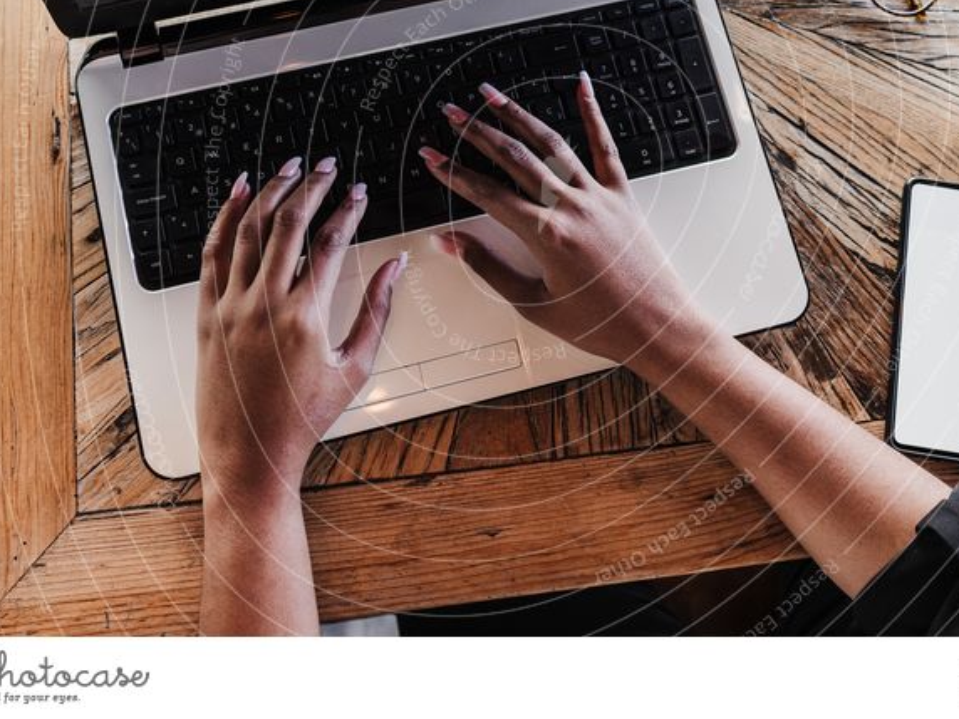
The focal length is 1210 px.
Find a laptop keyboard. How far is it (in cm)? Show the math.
Pixel: (411, 118)
Edge pixels: (119, 178), (708, 62)
Apparent size = sqrt((708 - 119)**2 + (178 - 62)**2) = 600 px
True size ~ 32.8 cm
Distance from the camera = focal length * true size / apparent size = 1210 * 32.8 / 600 = 66.1 cm
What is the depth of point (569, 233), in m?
0.662
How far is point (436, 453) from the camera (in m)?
0.655
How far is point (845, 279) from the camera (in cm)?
68.2
